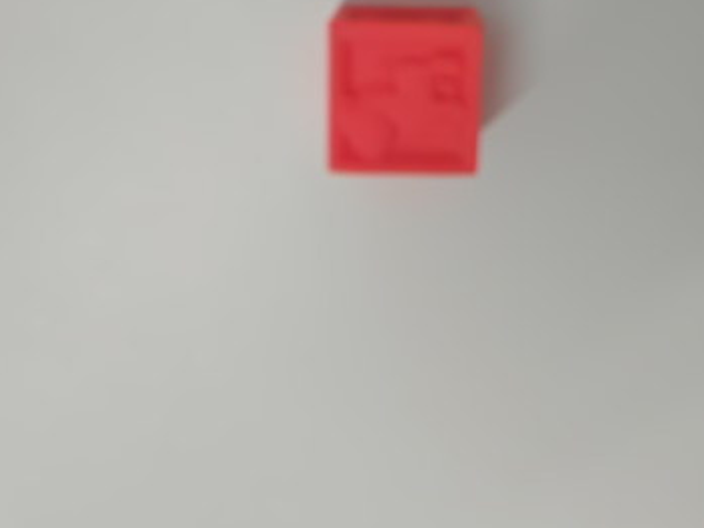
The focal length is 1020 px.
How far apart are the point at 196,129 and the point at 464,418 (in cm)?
16.9

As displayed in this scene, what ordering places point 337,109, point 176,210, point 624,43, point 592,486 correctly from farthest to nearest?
1. point 592,486
2. point 176,210
3. point 624,43
4. point 337,109

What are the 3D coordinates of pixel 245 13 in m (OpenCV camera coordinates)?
(-0.041, -0.098, 0.397)

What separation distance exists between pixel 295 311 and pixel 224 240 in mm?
42

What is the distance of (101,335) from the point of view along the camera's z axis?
1.455 ft

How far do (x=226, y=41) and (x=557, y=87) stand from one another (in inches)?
5.18

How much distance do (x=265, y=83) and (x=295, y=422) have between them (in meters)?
0.149

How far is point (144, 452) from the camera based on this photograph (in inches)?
18.13

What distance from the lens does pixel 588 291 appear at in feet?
1.397

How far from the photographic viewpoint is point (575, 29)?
0.392 m

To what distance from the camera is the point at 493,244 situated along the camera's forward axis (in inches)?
16.60

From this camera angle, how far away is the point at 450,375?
44.2 cm

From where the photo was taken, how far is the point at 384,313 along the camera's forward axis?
43.4 centimetres

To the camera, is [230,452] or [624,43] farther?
[230,452]

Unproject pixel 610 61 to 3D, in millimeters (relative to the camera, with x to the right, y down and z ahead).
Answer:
(101, -80, 395)

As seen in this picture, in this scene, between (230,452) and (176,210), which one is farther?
(230,452)

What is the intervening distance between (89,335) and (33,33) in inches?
5.03

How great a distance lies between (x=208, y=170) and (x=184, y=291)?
0.177 ft

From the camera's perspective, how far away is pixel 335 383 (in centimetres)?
44.5

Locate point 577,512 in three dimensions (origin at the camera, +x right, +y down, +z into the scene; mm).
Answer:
(102, 112, 460)

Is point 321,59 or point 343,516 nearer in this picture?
point 321,59

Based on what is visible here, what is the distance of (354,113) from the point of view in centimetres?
35.7

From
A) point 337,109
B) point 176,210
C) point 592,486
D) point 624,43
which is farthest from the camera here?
point 592,486
